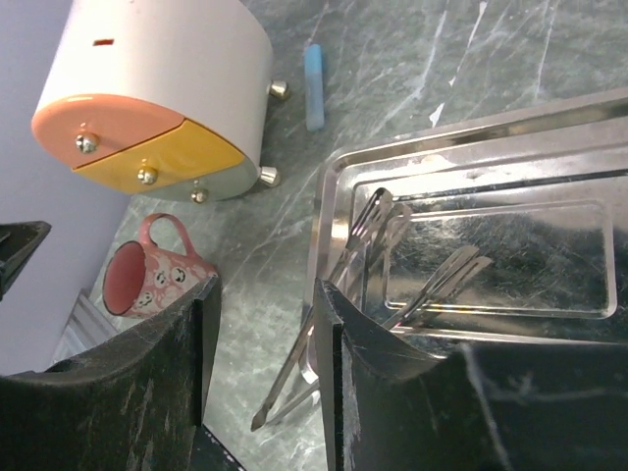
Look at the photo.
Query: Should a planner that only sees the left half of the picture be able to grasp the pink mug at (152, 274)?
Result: Yes
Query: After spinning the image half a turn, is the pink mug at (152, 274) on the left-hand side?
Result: No
